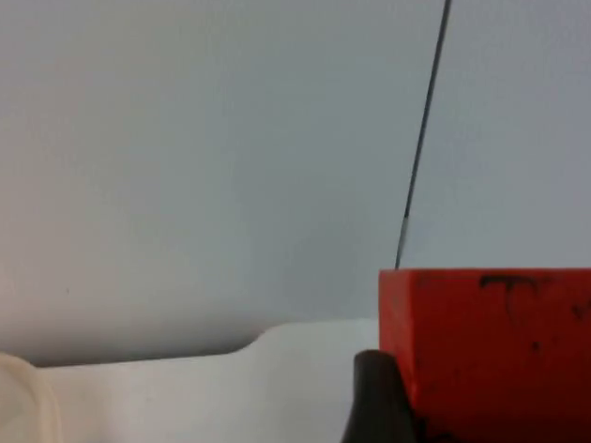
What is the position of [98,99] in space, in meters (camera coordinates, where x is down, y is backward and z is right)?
(-0.074, -0.349, -0.119)

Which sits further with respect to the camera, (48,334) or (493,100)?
(48,334)

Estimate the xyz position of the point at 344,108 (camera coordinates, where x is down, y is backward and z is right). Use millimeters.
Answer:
(-71, -361, 31)

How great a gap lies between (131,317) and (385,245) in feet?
0.812

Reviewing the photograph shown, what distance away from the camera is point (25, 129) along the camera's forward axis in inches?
14.33

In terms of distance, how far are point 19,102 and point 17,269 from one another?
0.587ft

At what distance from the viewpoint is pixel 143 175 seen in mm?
398

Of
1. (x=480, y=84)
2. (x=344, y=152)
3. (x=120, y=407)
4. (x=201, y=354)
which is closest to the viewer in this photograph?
(x=480, y=84)

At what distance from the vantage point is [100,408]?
512mm

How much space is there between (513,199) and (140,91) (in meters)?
0.280

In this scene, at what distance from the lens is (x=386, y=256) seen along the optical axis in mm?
481

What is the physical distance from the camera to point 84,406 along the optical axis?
514 millimetres

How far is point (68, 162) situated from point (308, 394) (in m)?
0.285

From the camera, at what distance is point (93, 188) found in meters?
0.406

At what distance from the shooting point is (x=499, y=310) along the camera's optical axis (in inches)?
3.64

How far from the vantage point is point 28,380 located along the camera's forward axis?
377mm

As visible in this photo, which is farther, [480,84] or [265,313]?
[265,313]
